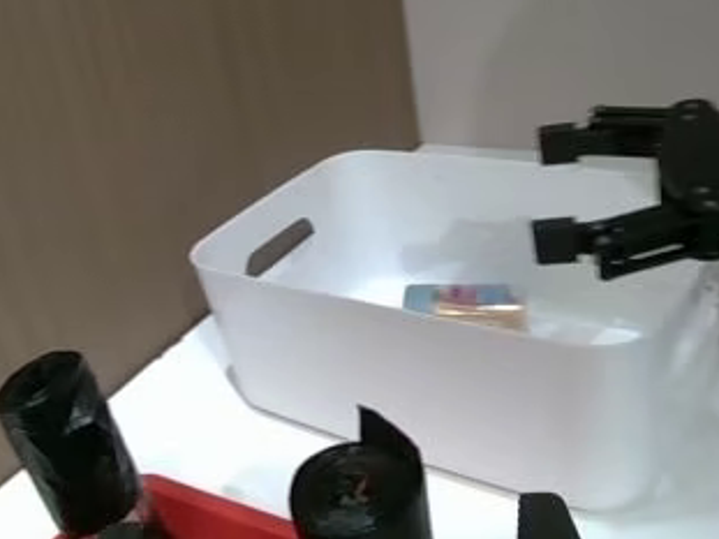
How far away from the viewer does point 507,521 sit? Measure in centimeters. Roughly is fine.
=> approx. 50 centimeters
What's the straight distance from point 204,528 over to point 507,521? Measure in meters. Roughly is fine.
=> approx. 0.17 meters
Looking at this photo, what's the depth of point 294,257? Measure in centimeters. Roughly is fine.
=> approx. 67 centimeters
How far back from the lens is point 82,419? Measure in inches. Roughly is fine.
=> approx. 14 inches
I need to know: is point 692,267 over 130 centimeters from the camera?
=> no
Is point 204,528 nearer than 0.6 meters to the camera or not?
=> yes
